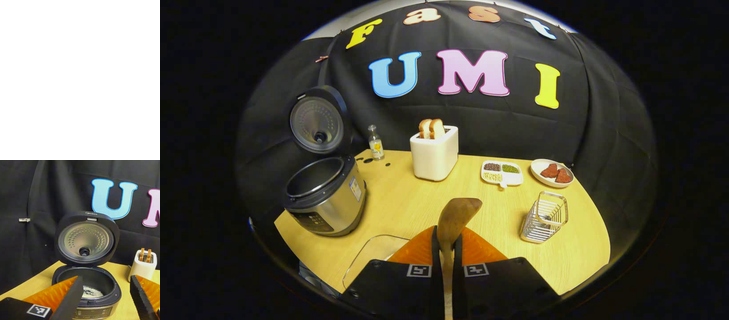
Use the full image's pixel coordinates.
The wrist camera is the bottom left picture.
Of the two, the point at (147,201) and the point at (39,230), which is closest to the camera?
The point at (147,201).
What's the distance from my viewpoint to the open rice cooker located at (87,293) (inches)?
It's about 19.5 in away.
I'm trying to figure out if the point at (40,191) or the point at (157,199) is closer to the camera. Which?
The point at (157,199) is nearer.
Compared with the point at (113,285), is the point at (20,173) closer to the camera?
No.
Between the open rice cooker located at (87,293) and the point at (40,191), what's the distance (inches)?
approx 36.1 in
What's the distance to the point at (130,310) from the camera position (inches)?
17.7 in from the camera.
